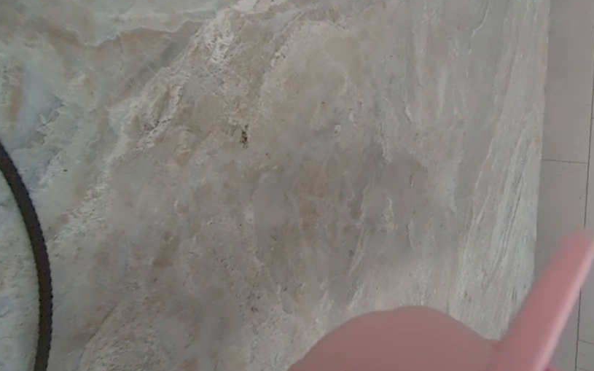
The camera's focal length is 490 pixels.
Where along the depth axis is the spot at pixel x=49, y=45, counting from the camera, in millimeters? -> Approximately 194 millimeters.
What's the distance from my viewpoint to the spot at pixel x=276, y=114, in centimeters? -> Looks like 28.1 centimeters.
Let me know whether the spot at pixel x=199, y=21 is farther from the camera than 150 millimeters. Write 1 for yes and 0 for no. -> 1
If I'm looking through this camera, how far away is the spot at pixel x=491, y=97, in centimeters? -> Its depth is about 49.8 centimeters.
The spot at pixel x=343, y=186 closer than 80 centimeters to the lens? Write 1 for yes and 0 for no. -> 1
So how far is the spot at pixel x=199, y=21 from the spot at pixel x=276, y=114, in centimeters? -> Somewhere around 6.7 centimeters.
